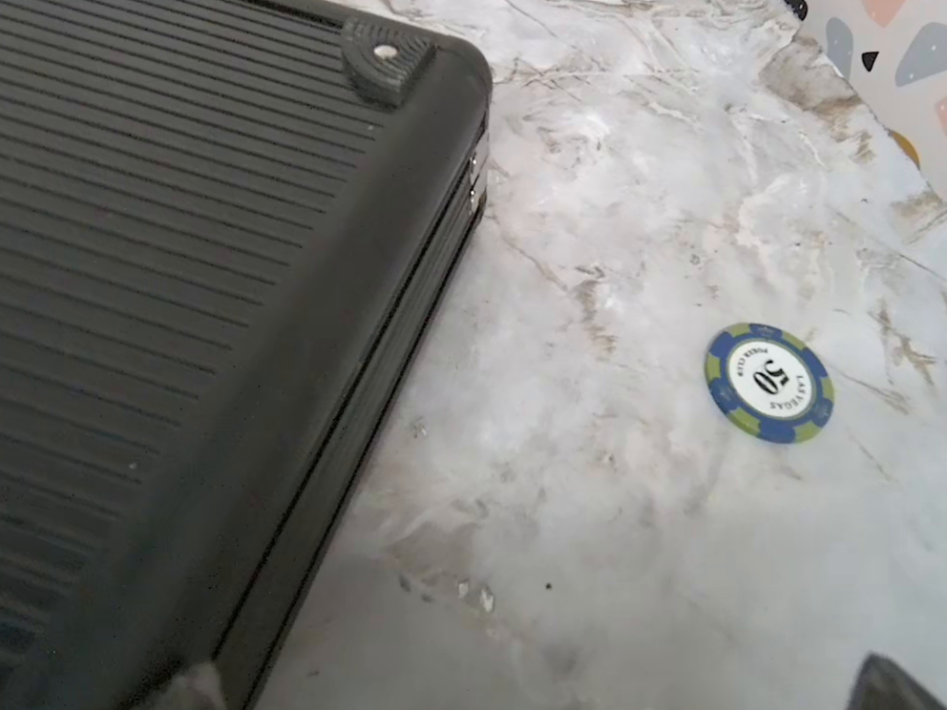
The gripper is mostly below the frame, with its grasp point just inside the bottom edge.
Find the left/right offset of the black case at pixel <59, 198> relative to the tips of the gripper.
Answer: left: 9.6 centimetres
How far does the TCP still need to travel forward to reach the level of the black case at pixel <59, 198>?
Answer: 6.2 centimetres
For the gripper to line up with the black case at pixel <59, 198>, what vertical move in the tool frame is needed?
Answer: up: 5.2 centimetres
